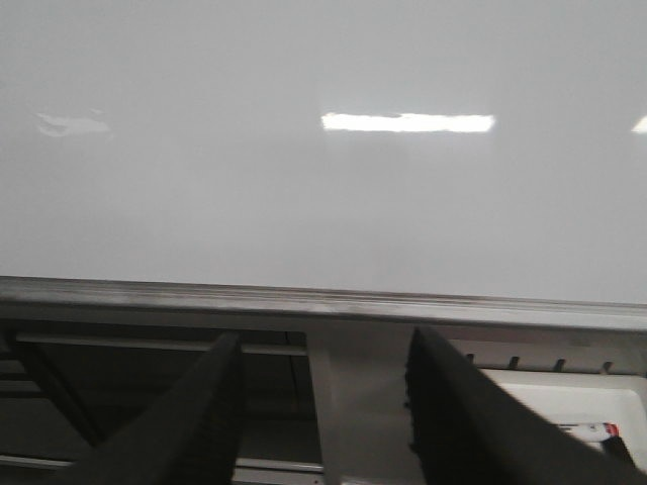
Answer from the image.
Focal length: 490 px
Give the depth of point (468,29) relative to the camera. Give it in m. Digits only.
0.294
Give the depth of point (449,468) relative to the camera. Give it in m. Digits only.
0.089
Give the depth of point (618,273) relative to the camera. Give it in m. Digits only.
0.334
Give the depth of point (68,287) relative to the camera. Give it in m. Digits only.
0.382
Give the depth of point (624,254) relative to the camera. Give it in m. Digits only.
0.329
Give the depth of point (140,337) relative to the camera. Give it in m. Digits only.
0.478
